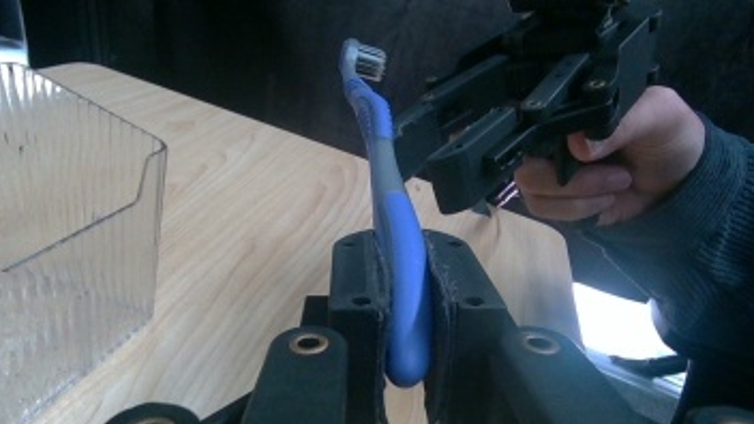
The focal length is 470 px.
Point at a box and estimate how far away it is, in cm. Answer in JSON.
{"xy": [33, 176], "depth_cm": 24.5}
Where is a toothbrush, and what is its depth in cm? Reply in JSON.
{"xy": [373, 125], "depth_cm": 13.4}
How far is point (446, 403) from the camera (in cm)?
7.6
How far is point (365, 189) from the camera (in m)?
0.467
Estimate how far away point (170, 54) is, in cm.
125.2
